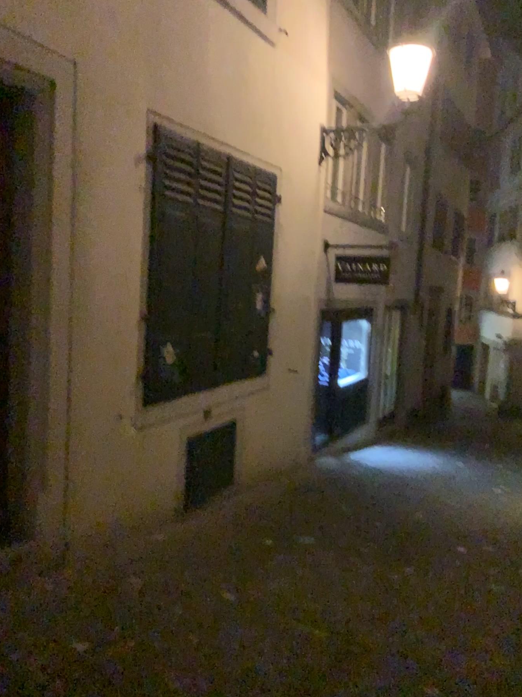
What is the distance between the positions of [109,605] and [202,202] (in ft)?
9.76

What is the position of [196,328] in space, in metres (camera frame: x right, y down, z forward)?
(-0.51, -0.16, 4.96)

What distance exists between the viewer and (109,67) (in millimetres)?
3838

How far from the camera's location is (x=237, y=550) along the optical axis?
4048 millimetres

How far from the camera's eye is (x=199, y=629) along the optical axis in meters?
3.19

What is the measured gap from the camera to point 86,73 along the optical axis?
3.66 metres

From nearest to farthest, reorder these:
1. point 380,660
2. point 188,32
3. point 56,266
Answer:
point 380,660, point 56,266, point 188,32

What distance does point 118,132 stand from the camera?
3996 mm

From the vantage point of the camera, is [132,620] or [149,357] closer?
[132,620]

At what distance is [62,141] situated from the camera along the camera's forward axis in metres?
3.57

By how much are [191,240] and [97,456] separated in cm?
179

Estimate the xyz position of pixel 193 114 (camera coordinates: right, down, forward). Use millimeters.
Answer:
(-513, -1788, 4723)

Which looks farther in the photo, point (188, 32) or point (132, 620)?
point (188, 32)

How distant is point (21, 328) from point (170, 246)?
1.49 meters

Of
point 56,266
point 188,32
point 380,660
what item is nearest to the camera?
point 380,660

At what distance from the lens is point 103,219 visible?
3.96 metres

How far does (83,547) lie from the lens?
152 inches

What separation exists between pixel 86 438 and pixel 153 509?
101 centimetres

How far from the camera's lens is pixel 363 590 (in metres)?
3.97

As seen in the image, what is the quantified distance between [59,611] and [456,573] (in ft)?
8.31

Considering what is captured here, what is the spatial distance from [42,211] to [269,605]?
2.63m

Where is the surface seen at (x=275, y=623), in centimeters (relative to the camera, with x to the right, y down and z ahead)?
(8, 147, 333)
